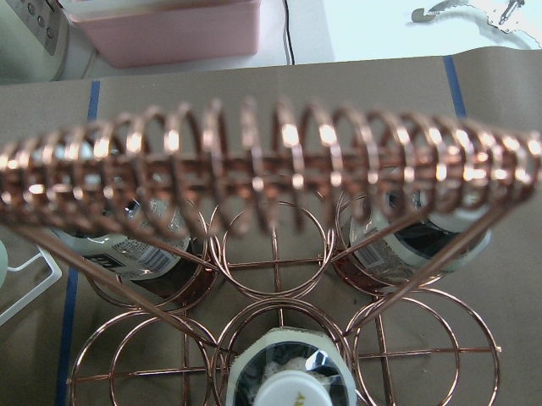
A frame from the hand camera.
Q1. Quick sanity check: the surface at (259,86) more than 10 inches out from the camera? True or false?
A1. True.

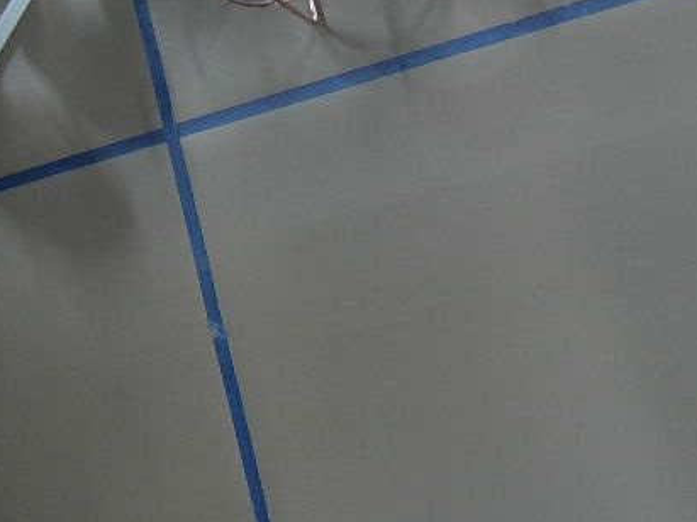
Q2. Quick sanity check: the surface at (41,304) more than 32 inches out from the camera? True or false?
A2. False.

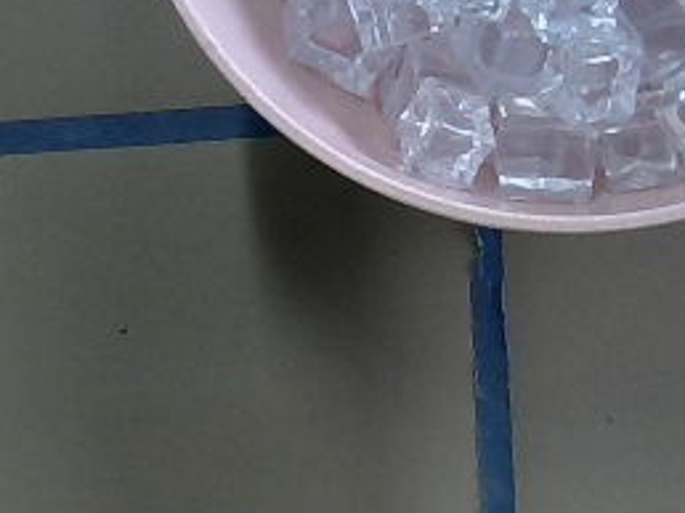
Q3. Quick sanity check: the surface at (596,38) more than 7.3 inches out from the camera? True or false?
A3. True.

